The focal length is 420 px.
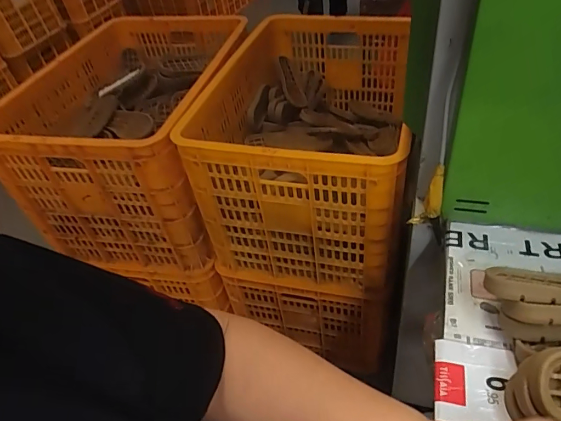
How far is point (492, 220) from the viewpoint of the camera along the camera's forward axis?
1.670 ft

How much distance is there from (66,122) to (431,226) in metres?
1.034

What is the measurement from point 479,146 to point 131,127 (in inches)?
33.64

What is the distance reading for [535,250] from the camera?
1.572 feet

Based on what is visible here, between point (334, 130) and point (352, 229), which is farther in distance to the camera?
point (334, 130)

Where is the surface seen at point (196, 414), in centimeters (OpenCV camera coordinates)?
(-6.2, 15.2, 31.9)

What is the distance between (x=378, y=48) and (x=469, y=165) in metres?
0.744

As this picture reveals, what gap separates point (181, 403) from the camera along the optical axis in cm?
31.0

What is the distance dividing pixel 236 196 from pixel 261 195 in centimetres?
4.9

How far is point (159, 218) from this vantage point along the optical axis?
0.932 m

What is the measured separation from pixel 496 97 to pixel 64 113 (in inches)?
44.11

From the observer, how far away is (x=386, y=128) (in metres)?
1.198

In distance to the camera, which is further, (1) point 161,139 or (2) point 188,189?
(2) point 188,189

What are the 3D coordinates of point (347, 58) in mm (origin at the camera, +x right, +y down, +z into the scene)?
(196, -443, 1199)

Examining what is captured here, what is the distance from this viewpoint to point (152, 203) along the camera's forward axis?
35.40 inches

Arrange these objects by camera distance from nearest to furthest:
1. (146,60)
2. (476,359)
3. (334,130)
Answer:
(476,359) → (334,130) → (146,60)

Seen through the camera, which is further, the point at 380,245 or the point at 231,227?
the point at 231,227

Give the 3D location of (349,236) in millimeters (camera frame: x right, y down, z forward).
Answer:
(135, 50, 805)

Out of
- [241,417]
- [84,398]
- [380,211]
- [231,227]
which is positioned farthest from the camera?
[231,227]

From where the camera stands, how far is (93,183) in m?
0.899

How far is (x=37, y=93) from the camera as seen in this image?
111.5 cm

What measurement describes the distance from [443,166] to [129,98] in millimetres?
1002

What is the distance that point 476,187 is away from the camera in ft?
1.621
